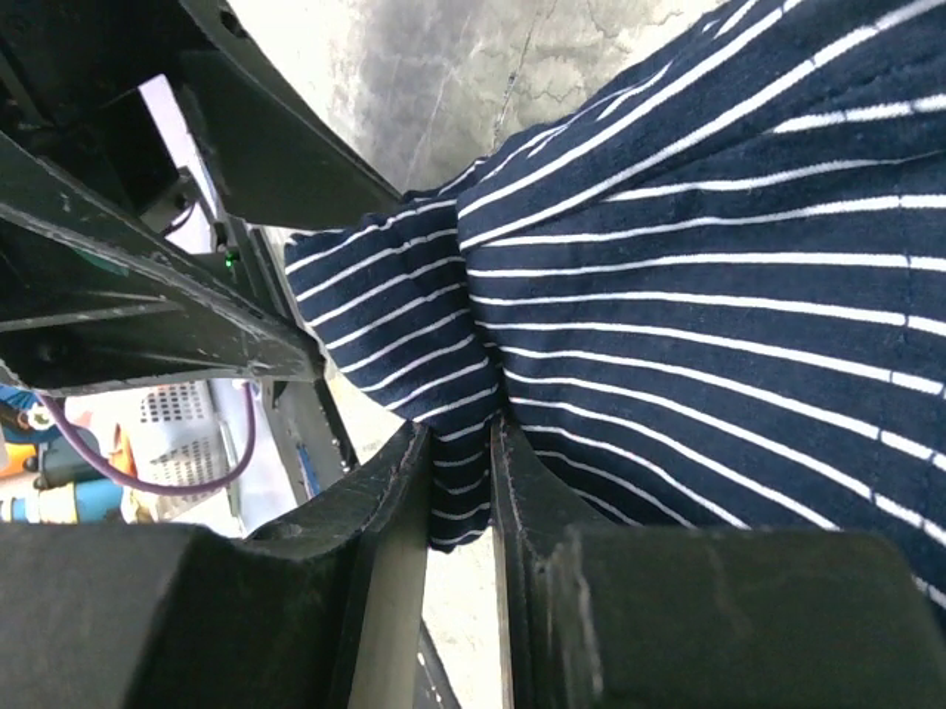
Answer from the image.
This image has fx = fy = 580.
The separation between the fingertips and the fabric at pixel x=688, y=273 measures 3 inches.
